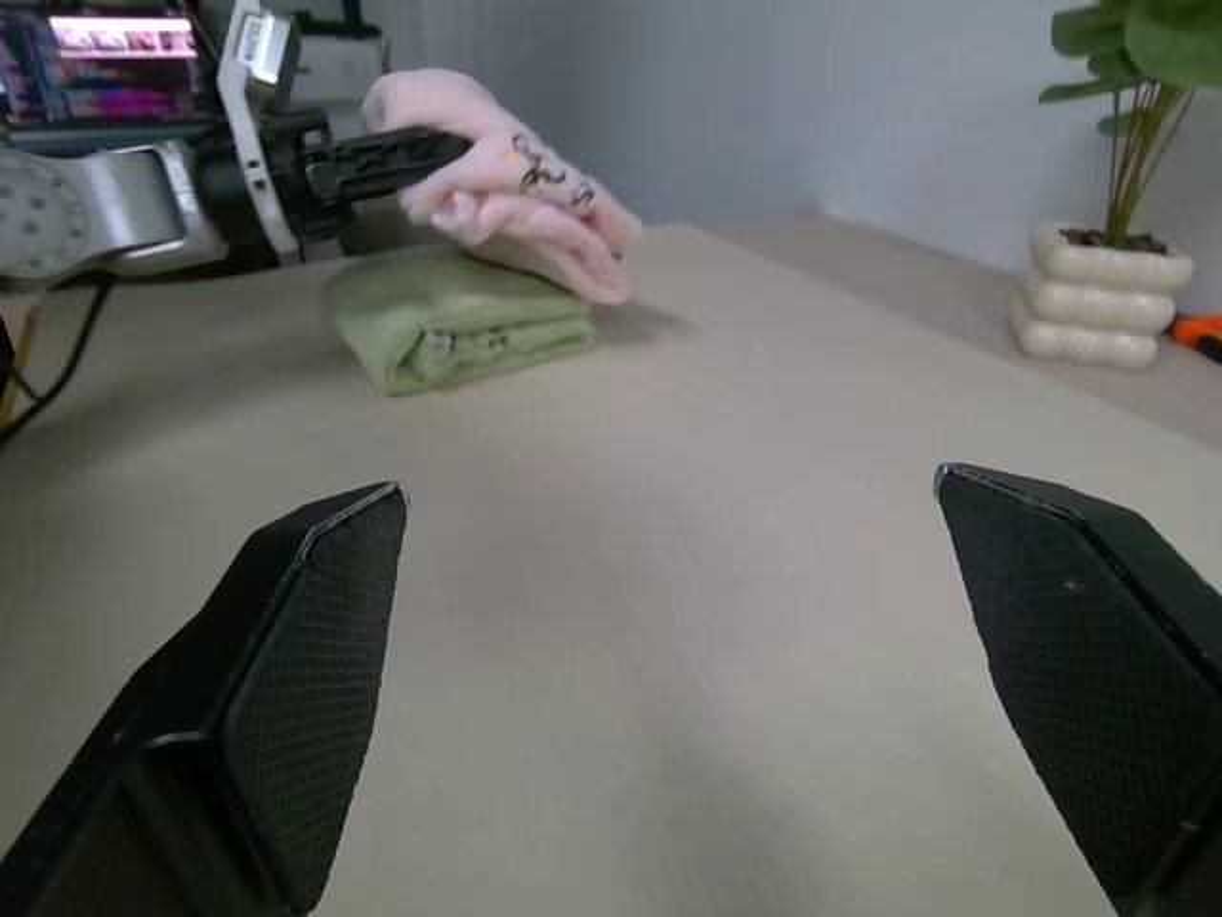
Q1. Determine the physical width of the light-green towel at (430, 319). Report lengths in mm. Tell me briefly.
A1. Width-wise, the light-green towel at (430, 319) comes in at 140 mm.

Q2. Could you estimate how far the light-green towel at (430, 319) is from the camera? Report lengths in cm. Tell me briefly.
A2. The light-green towel at (430, 319) appears at a camera distance of 45.4 cm.

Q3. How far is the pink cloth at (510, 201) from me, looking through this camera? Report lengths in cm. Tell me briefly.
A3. The distance from the camera to the pink cloth at (510, 201) is 44.5 cm.

